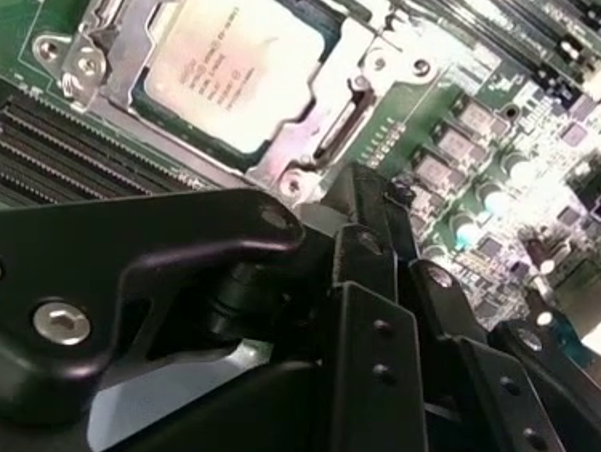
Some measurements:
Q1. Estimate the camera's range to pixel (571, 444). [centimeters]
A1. It's about 9.8 centimeters away.

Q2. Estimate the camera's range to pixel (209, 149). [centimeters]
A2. The camera is 20.0 centimeters from pixel (209, 149).

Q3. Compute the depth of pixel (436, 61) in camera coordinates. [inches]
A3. Close to 7.4 inches.

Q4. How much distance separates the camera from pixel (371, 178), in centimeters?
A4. Roughly 15.7 centimeters from the viewpoint.

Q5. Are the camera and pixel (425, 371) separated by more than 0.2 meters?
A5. No.

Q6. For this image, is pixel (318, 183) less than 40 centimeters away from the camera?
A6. Yes.

